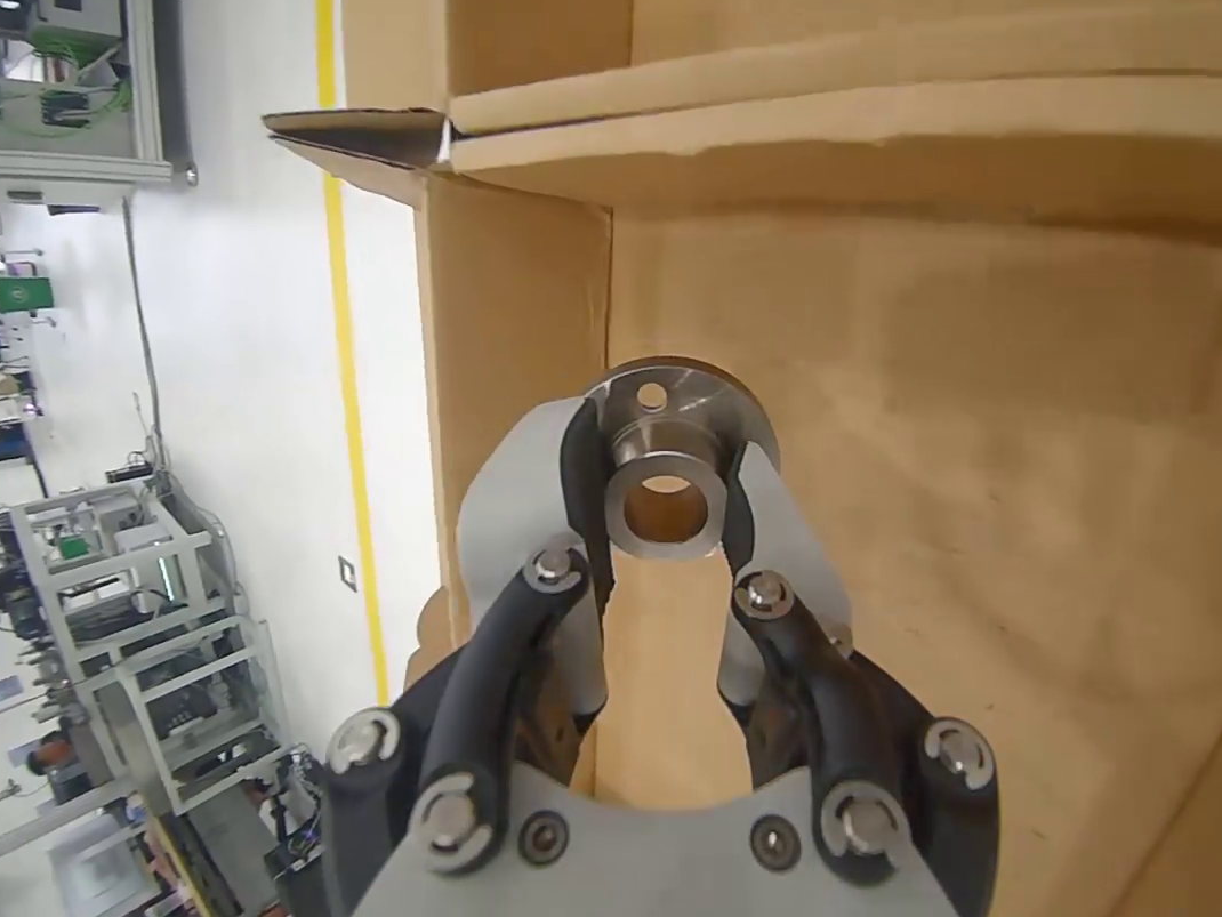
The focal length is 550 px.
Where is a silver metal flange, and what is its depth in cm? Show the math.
Location: (674, 419)
Opposite edges: (673, 358), (703, 555)
Span in the image = sqrt((703 - 673)^2 + (555 - 358)^2) = 199 px
Physical span ≈ 4.5 cm
Distance from the camera = focal length * physical span / span in the image = 550 * 4.5 / 199 = 12.4 cm
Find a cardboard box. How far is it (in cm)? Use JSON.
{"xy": [1024, 168], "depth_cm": 8.6}
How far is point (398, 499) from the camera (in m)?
1.755
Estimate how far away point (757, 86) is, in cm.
9.0
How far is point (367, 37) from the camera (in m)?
0.308
